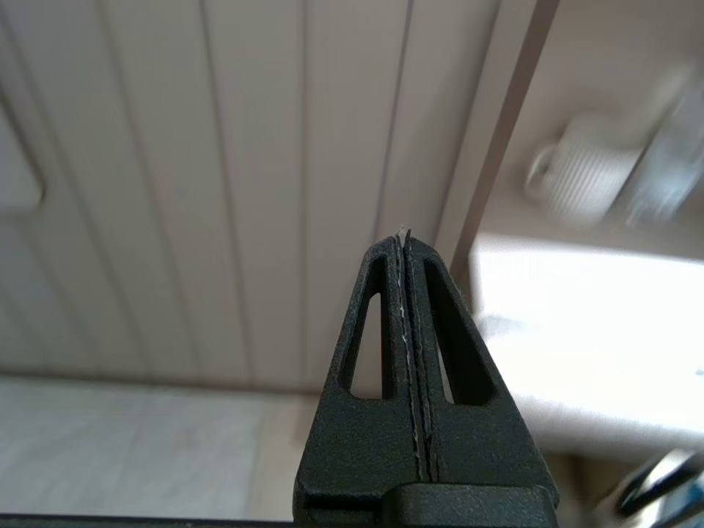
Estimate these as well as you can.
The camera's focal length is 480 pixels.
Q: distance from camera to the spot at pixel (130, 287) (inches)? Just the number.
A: 37.1
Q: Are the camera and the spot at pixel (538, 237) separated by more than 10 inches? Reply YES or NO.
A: YES.
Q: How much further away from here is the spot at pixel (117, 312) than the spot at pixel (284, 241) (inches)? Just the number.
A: 6.5
